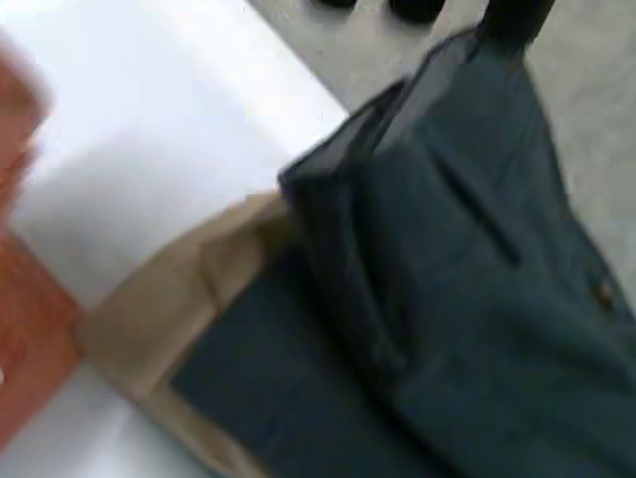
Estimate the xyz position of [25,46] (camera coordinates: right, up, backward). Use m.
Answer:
(-0.151, 0.099, -0.310)

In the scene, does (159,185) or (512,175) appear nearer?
(512,175)

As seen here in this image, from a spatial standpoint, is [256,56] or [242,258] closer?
[242,258]

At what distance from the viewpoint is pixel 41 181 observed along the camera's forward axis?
0.271 m

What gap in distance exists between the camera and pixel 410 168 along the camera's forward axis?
17.4cm

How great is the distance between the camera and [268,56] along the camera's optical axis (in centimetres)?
56.2

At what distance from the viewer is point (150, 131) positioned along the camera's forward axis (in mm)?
355

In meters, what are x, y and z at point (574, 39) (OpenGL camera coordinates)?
(0.219, 0.171, -0.567)

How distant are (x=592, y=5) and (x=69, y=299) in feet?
1.629

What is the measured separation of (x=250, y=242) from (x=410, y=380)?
0.274 feet

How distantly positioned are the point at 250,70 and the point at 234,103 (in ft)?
0.221

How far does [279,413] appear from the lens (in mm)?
182

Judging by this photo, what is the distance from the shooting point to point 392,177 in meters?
0.171

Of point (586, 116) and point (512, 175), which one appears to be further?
point (586, 116)

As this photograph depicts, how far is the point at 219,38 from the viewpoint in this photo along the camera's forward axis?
503mm

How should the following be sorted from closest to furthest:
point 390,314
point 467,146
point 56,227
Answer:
point 390,314
point 467,146
point 56,227

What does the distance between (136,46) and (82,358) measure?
0.753ft

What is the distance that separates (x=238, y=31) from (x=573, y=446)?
44.9 cm

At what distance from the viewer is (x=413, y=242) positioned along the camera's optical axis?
0.567 feet

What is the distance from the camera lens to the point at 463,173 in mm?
196

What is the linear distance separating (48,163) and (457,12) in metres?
0.419

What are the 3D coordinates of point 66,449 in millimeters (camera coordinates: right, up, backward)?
(-86, -72, -217)

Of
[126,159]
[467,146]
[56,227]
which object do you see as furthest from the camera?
[126,159]
